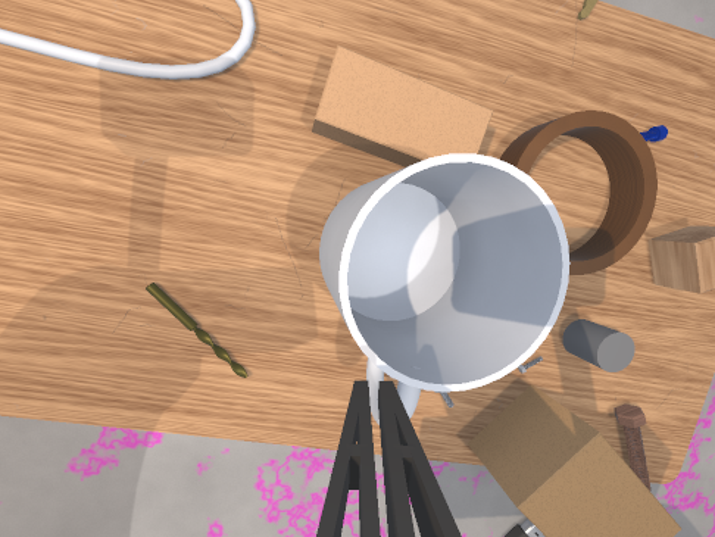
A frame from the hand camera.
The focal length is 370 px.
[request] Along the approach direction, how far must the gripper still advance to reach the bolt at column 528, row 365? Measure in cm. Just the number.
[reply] 10.8
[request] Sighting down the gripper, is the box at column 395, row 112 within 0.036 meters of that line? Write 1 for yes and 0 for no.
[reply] 0
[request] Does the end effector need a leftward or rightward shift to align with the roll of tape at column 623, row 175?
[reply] right
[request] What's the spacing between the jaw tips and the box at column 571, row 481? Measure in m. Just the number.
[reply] 0.159
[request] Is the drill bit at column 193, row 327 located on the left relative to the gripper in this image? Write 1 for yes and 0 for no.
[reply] 1
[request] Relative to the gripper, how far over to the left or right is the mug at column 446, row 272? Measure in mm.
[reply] 53 to the right
